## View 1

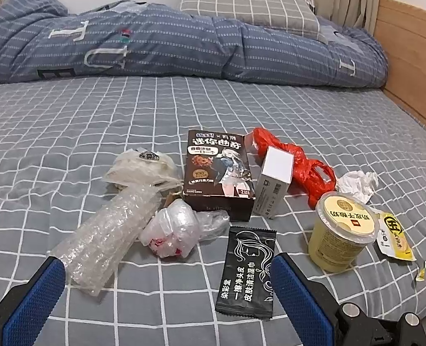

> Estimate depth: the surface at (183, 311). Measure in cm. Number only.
22
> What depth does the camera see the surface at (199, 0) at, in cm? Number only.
91
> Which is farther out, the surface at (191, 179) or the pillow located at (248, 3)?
pillow located at (248, 3)
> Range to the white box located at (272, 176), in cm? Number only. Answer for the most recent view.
31
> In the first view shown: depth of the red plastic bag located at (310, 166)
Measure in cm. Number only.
39
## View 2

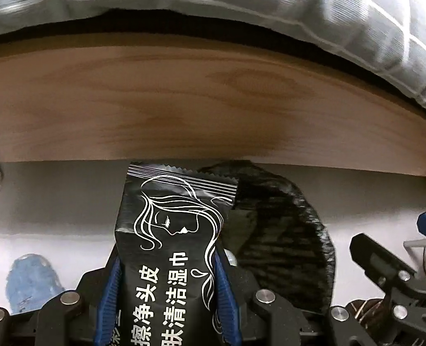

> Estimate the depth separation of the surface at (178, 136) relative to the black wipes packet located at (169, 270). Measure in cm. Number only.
14
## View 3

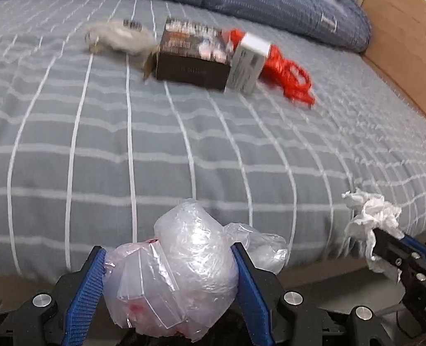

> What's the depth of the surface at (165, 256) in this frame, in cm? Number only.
10
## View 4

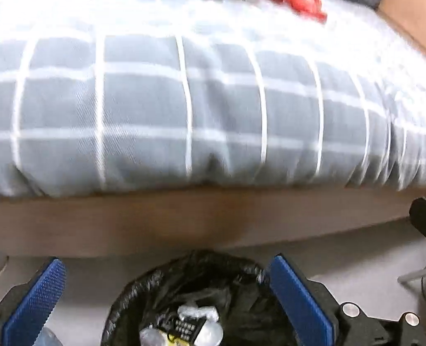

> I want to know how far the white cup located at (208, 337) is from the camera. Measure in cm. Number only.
43
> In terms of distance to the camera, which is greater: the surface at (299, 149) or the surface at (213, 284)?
surface at (213, 284)
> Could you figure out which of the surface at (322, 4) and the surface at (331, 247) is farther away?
surface at (331, 247)
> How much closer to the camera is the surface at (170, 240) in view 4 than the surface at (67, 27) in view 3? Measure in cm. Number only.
7
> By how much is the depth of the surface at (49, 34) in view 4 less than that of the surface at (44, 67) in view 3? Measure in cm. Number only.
12
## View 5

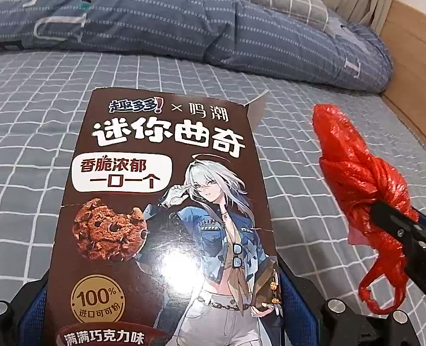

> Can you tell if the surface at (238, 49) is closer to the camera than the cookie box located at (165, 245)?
no
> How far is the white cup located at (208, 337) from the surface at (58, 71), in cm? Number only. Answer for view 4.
50
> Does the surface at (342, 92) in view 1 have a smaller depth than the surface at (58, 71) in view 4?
no
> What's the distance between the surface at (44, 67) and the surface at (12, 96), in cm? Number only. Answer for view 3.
8
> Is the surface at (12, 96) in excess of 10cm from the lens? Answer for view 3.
yes
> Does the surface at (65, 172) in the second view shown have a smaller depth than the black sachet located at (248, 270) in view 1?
no
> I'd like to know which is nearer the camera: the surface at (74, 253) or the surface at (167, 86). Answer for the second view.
surface at (167, 86)
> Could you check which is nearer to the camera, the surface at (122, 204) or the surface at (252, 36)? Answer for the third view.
surface at (122, 204)
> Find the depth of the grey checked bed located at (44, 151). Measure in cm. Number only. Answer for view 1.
39
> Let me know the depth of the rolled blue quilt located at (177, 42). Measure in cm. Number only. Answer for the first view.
75
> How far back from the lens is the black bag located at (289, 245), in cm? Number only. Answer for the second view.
35
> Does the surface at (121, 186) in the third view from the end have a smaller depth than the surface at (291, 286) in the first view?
no
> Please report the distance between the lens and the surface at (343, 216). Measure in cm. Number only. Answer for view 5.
34
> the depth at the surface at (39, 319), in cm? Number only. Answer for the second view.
5
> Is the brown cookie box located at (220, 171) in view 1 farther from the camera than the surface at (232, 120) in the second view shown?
yes
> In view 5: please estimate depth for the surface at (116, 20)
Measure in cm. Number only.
52
